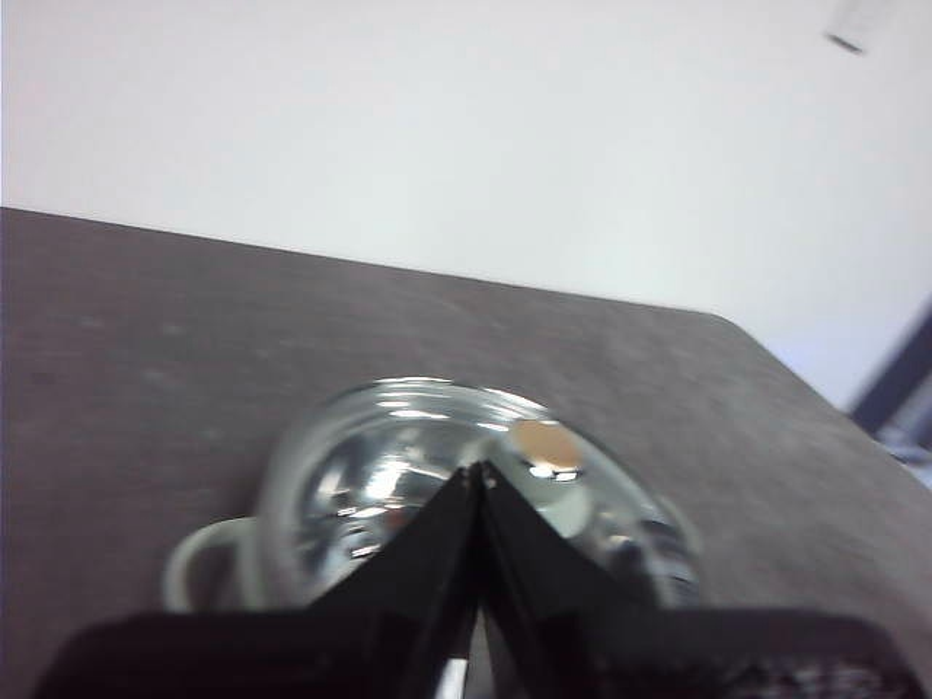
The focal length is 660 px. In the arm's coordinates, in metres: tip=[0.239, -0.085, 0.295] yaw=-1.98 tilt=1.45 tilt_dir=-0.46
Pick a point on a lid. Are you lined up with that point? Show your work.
Lid: at (386, 449)
Where the gripper would land if lowered straight down: below the image
Offset right in the image ≈ 0.001 m
Offset up in the image ≈ 0.200 m
Image right, in the arm's axes = (cos(yaw), sin(yaw)) = (cos(-1.98), sin(-1.98)) = (-0.398, -0.917)
Image up, in the arm's axes = (-sin(yaw), cos(yaw)) = (0.917, -0.398)
Move = offset right × image right + offset up × image up = 0.001 × (-0.398, -0.917) + 0.200 × (0.917, -0.398) = (0.183, -0.081) m
Target = tip + move = (0.239, -0.085) + (0.183, -0.081) = (0.422, -0.166) m
Distance to move = √(0.183² + (-0.081)²) = 0.200 m
Lined up (within 0.02 m)? 0.200 ≥ 0.02, so no
